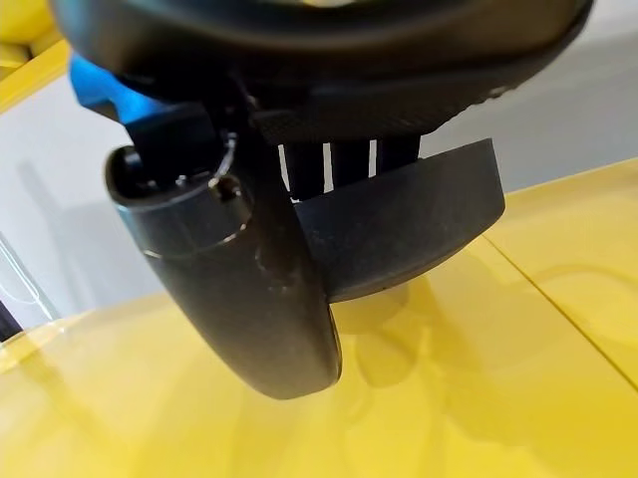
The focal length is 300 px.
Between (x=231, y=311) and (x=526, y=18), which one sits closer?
(x=526, y=18)

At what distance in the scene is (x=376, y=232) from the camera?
85mm

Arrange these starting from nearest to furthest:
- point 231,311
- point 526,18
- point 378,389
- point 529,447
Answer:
point 526,18 < point 231,311 < point 529,447 < point 378,389

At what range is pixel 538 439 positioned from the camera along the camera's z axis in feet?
0.387

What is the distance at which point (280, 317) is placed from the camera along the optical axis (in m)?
0.071

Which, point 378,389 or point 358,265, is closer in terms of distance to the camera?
point 358,265

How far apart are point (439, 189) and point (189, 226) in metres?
0.070

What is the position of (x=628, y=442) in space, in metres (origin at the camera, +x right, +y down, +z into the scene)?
(0.110, 0.069, 0.104)

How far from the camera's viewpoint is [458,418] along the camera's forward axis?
5.52 inches

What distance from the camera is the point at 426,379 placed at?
6.49 inches

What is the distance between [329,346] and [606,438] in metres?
0.114

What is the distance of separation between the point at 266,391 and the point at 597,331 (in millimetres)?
167

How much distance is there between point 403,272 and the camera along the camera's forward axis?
8.4cm

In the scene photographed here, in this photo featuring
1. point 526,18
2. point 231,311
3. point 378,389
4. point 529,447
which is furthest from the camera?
point 378,389

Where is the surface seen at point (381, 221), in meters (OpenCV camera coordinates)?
(0.018, -0.008, 0.086)

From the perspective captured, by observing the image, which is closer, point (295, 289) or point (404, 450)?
point (295, 289)

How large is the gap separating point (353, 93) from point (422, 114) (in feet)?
0.054

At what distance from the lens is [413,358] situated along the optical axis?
7.12 inches

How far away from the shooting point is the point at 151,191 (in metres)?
0.061

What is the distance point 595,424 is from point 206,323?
0.484ft

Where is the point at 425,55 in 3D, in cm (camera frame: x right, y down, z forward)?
(1.7, -3.0, 4.8)

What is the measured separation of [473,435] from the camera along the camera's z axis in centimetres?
13.1

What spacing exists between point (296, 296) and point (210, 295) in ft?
0.063
